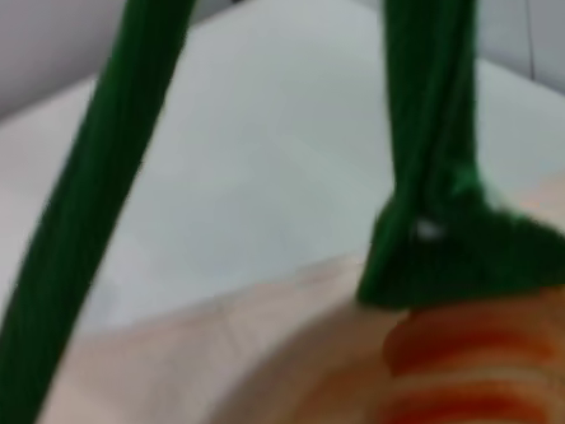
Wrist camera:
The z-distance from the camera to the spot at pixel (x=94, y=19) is 28.2 inches.
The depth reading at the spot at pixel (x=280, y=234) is 18.8 inches.
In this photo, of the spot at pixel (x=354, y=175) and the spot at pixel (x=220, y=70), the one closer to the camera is the spot at pixel (x=354, y=175).
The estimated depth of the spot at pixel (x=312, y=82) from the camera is 23.7 inches.
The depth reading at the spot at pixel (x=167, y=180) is 21.7 inches.
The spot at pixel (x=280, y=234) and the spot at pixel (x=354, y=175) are 2.6 inches apart.
